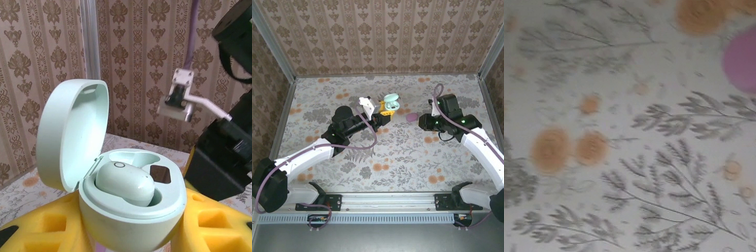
[INFO] measured distance the spot at (646,119) to the spot at (730,23) (cm): 9.6
[INFO] the spot at (704,75)/the spot at (513,173) closer to camera: spot at (704,75)
[INFO] the spot at (730,23) depth (from camera) (cm): 30.7
